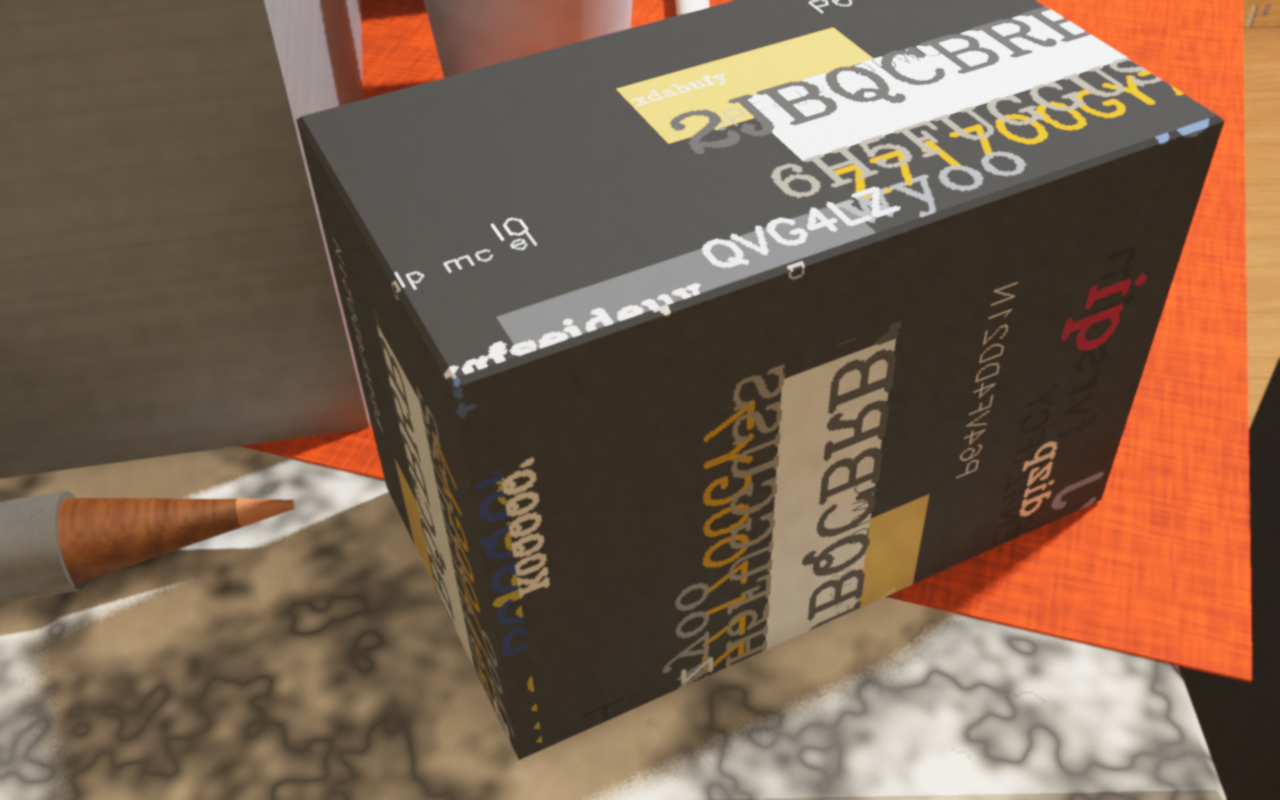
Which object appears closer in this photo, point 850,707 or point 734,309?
point 734,309

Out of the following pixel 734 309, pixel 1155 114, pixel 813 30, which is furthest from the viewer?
pixel 813 30

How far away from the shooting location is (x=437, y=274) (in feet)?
0.545

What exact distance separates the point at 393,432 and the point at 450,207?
5.2 cm

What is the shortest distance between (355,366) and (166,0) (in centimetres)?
8.1

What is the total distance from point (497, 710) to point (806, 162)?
10.1 cm

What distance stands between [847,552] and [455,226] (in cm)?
8.7

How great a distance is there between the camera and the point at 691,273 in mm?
165

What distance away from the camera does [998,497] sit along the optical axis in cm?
22.7

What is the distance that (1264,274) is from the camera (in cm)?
175.7

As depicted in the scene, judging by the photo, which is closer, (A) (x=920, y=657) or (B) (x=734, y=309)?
(B) (x=734, y=309)

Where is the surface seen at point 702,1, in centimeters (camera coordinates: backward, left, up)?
(-37.8, -1.8, 11.7)

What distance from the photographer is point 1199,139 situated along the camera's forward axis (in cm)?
18.8

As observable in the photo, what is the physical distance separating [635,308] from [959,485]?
84mm

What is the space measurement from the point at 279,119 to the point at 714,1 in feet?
0.700

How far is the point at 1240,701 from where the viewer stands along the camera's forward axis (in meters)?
0.943

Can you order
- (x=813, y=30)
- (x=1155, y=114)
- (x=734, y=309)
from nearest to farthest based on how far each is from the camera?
(x=734, y=309)
(x=1155, y=114)
(x=813, y=30)

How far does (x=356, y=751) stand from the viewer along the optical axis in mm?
212

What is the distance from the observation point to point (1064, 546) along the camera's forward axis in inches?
9.38

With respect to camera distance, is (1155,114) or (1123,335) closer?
(1155,114)

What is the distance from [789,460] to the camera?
0.191 meters

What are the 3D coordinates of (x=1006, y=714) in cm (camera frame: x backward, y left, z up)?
(-21.4, -6.1, -5.2)

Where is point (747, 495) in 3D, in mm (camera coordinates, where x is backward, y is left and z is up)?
(-192, -16, -14)
